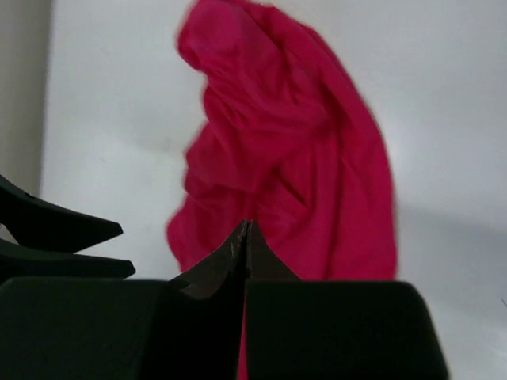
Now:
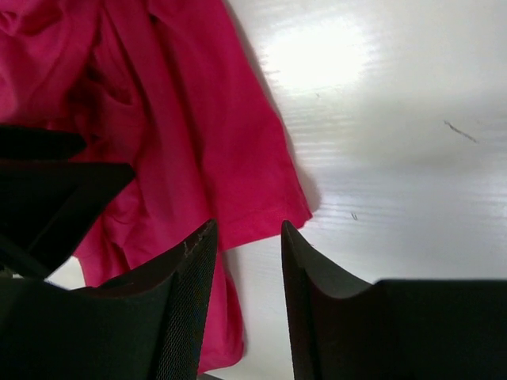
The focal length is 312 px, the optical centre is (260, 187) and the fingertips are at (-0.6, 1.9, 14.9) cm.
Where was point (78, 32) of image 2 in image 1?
[281, 145]
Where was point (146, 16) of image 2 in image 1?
[337, 161]
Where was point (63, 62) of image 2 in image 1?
[263, 158]
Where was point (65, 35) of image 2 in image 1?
[272, 143]
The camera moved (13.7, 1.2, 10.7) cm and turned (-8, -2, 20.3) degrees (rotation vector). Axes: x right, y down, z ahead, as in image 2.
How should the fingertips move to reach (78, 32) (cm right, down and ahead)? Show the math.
In image 1: (281, 145)
Lens distortion: small
Without the rotation = (281, 145) rotated by (8, 2, -20.3) degrees = (268, 93)
Shift in x = 268 − 78 = 190 px
Pixels from centre = 268 − 260 = 8 px
Depth = (focal length × move right − pixels from centre × move ahead) / shift = (312 × 13.7 − 8 × 10.7) / 190 = (4274.4 − 85.6) / 190 = 4188.8 / 190 = 22.0 cm
Right of the camera ≈ -13.0 cm
Down from the camera ≈ -11.2 cm
From the fingertips = (right, down, depth) − fingertips = (-13.0, -11.2, 22.0) − (-0.6, 1.9, 14.9) = (-12.4, -13.1, 7.1) cm
Between the fingers? no
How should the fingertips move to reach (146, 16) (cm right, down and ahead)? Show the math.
In image 1: (337, 161)
Lens distortion: small
Without the rotation = (337, 161) rotated by (8, 2, -20.3) degrees = (329, 89)
Shift in x = 329 − 146 = 183 px
Pixels from centre = 329 − 260 = 69 px
Depth = (focal length × move right − pixels from centre × move ahead) / shift = (312 × 13.7 − 69 × 10.7) / 183 = (4274.4 − 738.3) / 183 = 3536.1 / 183 = 19.3 cm
Right of the camera ≈ -7.2 cm
Down from the camera ≈ -10.8 cm
From the fingertips = (right, down, depth) − fingertips = (-7.2, -10.8, 19.3) − (-0.6, 1.9, 14.9) = (-6.6, -12.7, 4.4) cm
Between the fingers? no
